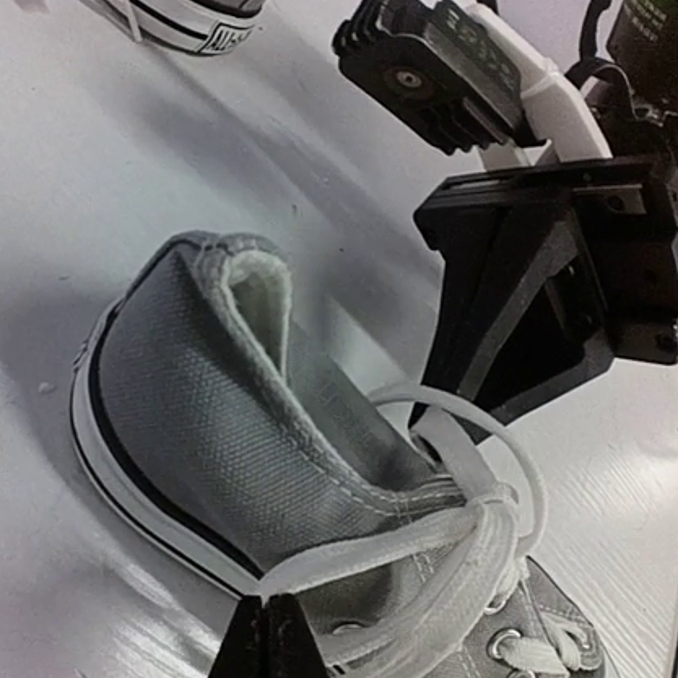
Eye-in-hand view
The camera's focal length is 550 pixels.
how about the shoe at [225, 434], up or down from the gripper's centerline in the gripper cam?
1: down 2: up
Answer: 2
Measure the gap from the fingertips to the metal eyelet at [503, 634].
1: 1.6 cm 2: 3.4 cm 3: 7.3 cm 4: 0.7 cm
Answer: 3
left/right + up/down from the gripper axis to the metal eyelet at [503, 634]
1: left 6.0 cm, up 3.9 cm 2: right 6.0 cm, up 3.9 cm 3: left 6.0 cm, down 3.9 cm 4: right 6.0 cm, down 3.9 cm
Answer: 4
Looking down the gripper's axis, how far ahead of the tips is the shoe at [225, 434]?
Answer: 1.7 cm
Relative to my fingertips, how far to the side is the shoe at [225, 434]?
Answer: Left 0.9 cm
